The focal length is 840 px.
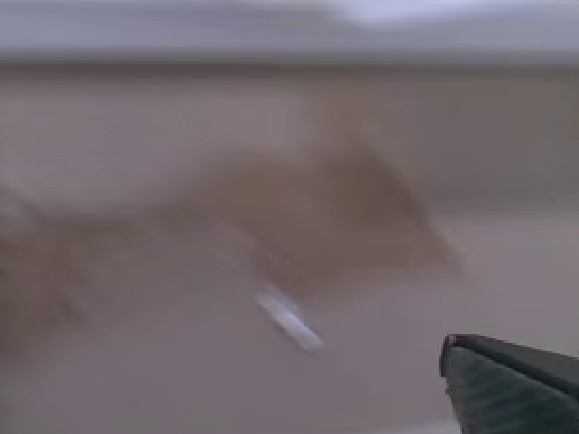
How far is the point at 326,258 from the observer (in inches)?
6.87

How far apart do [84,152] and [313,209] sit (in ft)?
0.160

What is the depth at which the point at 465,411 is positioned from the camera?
105 millimetres

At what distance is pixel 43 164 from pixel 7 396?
1.85 inches

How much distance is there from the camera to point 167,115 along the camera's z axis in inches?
6.90

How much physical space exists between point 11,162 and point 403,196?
84mm

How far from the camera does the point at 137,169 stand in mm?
167

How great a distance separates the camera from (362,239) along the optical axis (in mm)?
180

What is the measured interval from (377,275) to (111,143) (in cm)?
6.0

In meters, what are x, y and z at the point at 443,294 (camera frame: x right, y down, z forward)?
(0.031, 0.016, 0.182)

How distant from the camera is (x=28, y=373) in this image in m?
0.139

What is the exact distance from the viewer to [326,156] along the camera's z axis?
0.187 m

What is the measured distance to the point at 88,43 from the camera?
0.176m

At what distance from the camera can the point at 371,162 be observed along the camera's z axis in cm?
19.1

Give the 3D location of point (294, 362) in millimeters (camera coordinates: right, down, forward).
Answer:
(1, 27, 160)

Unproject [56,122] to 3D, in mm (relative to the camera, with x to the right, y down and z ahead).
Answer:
(-46, -19, 164)
